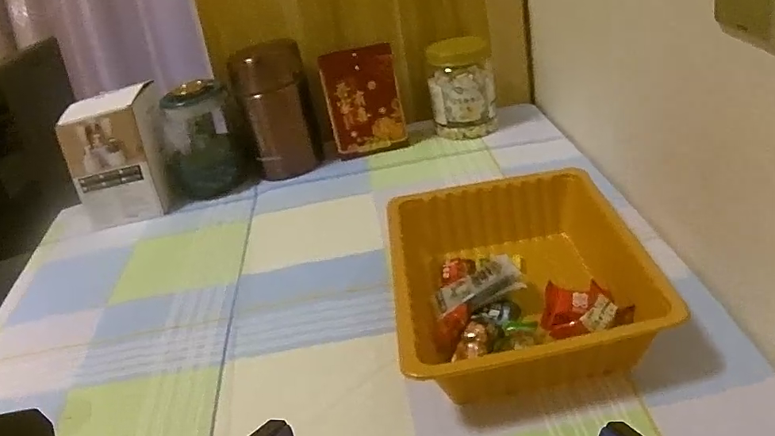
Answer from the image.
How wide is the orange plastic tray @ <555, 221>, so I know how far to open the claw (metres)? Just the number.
0.216
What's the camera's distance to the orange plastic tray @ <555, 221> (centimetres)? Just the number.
63.5
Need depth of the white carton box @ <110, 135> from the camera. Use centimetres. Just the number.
73.4
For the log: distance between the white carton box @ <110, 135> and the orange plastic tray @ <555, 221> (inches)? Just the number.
24.5
